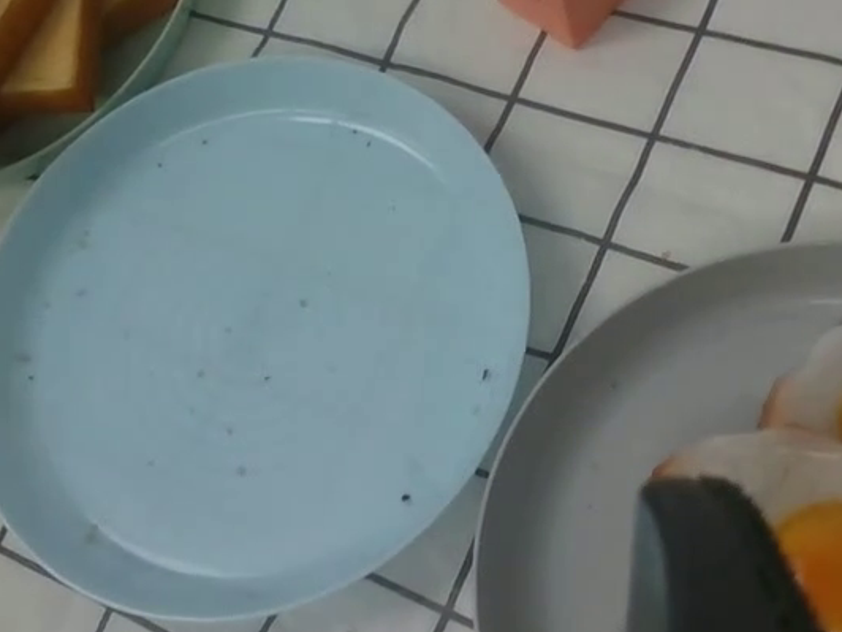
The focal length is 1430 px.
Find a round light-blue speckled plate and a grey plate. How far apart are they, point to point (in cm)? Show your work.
Round light-blue speckled plate: at (247, 333), depth ≈ 46.1 cm
Grey plate: at (662, 384), depth ≈ 40.9 cm
Offset in the image plane ≈ 12.1 cm
Depth offset = 46.1 - 40.9 = 5.2 cm
Distance = √(offset in the image plane² + depth offset²) = √(12.1² + 5.2²) = 13.2 cm
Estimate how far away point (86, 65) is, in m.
0.49
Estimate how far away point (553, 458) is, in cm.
40.6
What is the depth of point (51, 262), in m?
0.50
